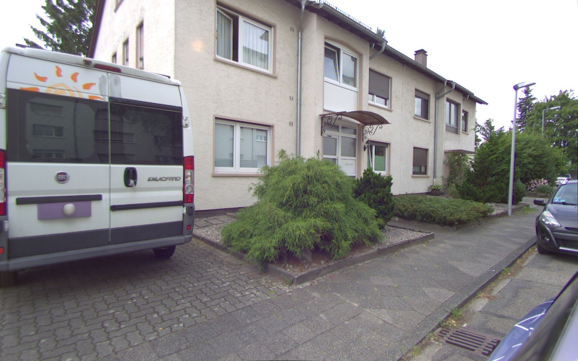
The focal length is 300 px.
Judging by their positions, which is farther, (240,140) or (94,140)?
(240,140)

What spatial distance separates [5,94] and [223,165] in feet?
16.8

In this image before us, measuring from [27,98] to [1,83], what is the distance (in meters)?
0.22

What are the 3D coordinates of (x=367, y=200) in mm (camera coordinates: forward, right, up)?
(6139, 1689, -455)

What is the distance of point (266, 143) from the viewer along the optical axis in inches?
342

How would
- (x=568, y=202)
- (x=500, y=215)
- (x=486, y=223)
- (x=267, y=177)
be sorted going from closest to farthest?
(x=267, y=177) → (x=568, y=202) → (x=486, y=223) → (x=500, y=215)

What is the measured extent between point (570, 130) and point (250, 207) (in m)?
46.6

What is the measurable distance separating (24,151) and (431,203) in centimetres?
837

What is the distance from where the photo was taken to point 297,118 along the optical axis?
9166mm

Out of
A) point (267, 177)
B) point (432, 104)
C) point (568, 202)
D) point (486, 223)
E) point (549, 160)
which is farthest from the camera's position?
point (549, 160)

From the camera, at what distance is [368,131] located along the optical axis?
34.2ft

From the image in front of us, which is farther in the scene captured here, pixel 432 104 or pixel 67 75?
pixel 432 104

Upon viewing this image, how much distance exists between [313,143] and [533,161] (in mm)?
20606

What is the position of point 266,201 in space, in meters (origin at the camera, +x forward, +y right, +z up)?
(4.28, -0.26, -0.34)

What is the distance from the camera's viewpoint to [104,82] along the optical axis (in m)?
3.34

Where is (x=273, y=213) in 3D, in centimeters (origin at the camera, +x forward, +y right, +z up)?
(420, -16, -49)

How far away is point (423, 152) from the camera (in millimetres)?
15237

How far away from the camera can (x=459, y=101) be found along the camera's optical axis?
17365mm

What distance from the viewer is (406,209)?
8.23 m

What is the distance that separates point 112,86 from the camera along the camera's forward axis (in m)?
3.38

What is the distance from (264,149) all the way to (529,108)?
149 feet

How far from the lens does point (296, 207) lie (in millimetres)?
4558

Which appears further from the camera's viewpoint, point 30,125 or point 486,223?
point 486,223
